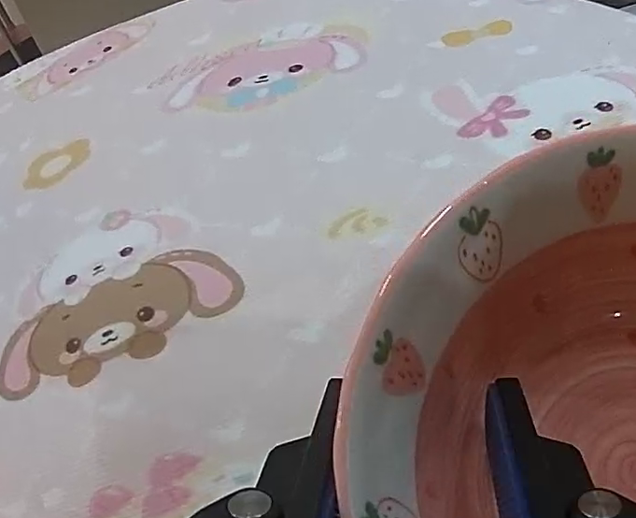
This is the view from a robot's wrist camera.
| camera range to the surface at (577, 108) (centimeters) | 20.7 |
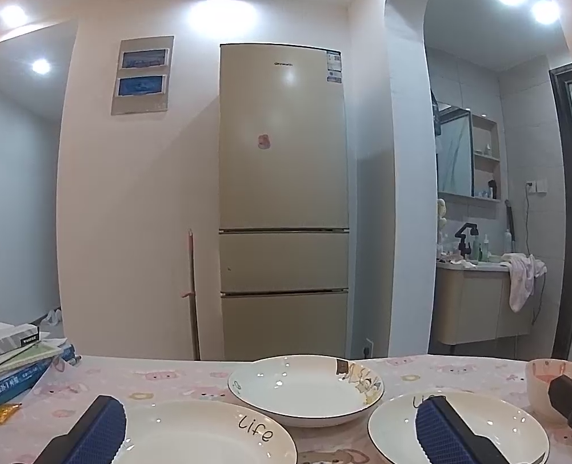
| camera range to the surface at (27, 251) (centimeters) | 290.2 |
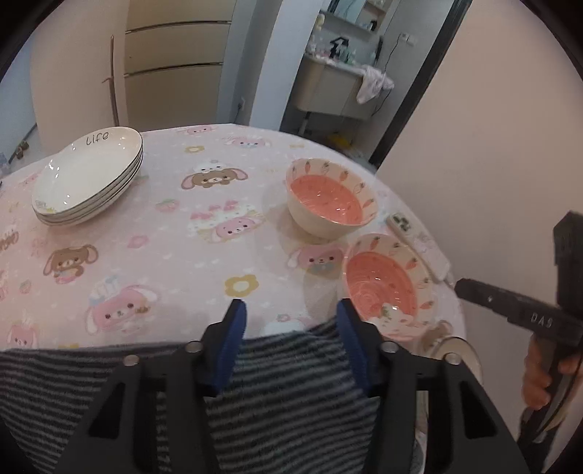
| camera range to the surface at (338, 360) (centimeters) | 16.4 |
